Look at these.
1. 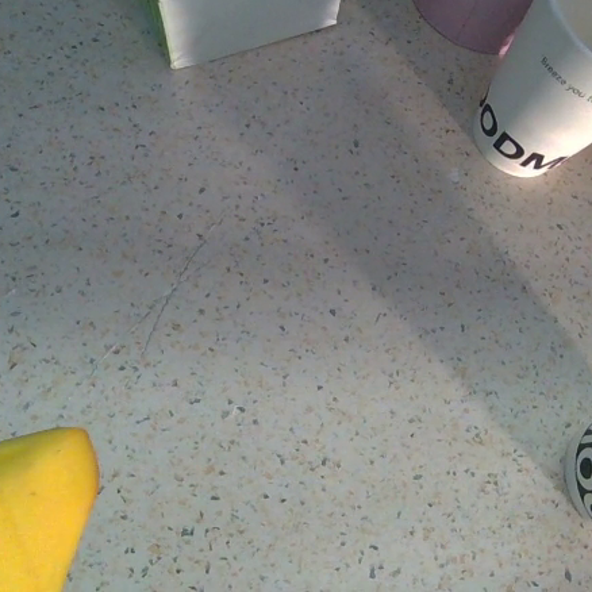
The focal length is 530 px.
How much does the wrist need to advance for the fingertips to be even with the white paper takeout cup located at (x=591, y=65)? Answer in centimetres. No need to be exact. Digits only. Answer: 18
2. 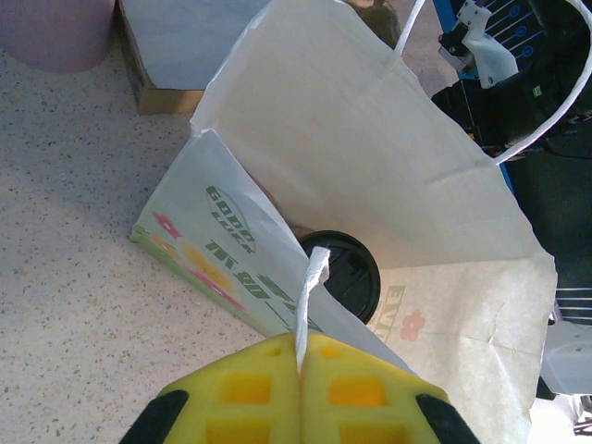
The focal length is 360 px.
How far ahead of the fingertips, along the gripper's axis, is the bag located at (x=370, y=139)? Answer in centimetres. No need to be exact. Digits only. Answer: 17
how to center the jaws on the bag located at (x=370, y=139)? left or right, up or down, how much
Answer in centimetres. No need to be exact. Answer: 5 to the right and 1 up
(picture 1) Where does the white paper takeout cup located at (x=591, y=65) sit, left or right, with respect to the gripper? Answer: right
